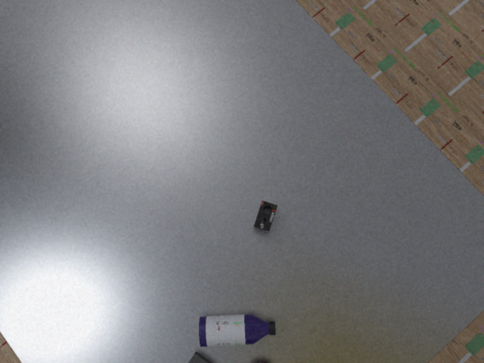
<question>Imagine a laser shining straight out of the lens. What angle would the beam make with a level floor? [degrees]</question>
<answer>79</answer>
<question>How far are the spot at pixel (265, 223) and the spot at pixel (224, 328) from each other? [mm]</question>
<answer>245</answer>
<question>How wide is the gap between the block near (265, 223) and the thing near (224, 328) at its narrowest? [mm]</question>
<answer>186</answer>
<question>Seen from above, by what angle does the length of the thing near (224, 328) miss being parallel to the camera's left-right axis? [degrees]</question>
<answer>3</answer>
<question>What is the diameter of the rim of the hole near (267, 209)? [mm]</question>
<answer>19</answer>
